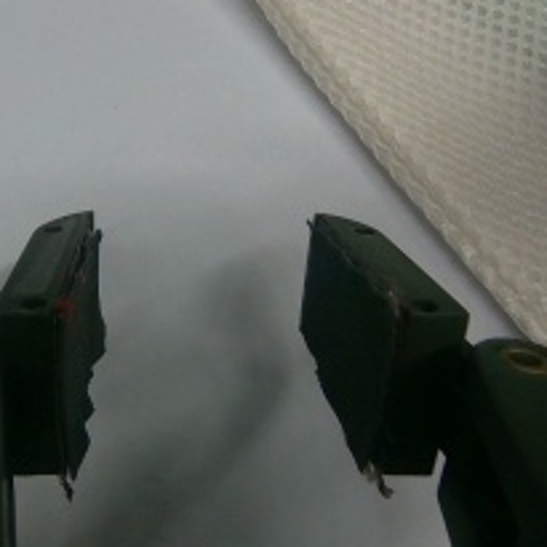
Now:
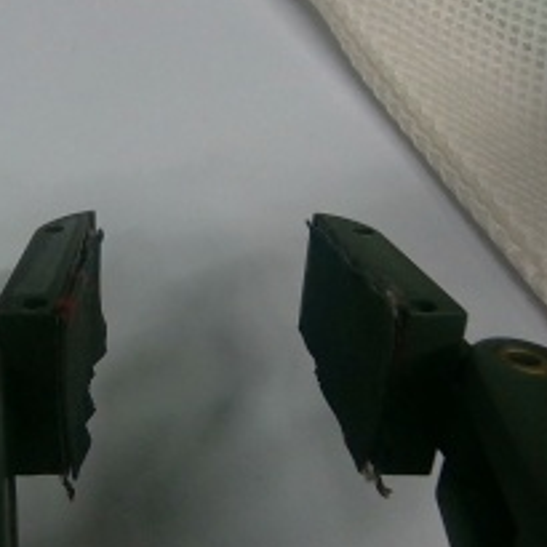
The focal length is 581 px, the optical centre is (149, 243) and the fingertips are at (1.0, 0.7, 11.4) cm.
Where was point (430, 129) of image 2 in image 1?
[375, 120]
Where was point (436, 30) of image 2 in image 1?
out of view
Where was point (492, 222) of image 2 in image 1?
[427, 201]
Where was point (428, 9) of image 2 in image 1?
out of view
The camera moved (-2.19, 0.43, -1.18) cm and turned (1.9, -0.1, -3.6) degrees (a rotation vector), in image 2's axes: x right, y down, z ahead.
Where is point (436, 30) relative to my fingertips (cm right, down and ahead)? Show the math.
Same point in image 1: out of view, so can't triangulate
Estimated depth ~ 17.4 cm
Right of the camera = (x - centre x) * depth / focal length = (436 - 149) * 17.4 / 581 = 8.6 cm
Down from the camera = (y - centre y) * depth / focal length = (30 - 243) * 17.4 / 581 = -6.4 cm
From the fingertips = (right, down, depth) - fingertips = (8.6, -6.4, 17.4) - (1.0, 0.7, 11.4) = (7.6, -7.1, 6.0) cm
If I closed now, would that point be between the fingertips? no
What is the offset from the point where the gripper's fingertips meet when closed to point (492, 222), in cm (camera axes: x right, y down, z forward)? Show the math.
Same point in image 1: (427, 201)
Lens distortion: small
With the camera's turn undone = (427, 201) rotated by (-1.9, 0.1, 3.6) degrees = (429, 238)
Disparity in x = 429 - 492 = -63 px
Pixels from centre = 429 - 149 = 280 px
Depth = (focal length * move right - pixels from centre * move ahead) / disparity = (581 * (-2.19) - 280 * (-1.18)) / (-63) = (-1272.39 - (-330.4)) / (-63) = -941.99 / (-63) = 15.0 cm
Right of the camera = (x - centre x) * depth / focal length = (492 - 149) * 15.0 / 581 = 8.9 cm
Down from the camera = (y - centre y) * depth / focal length = (222 - 243) * 15.0 / 581 = -0.5 cm
From the fingertips = (right, down, depth) - fingertips = (8.9, -0.5, 15.0) - (1.0, 0.7, 11.4) = (7.9, -1.2, 3.6) cm
If I closed now, would that point be between the fingertips? no
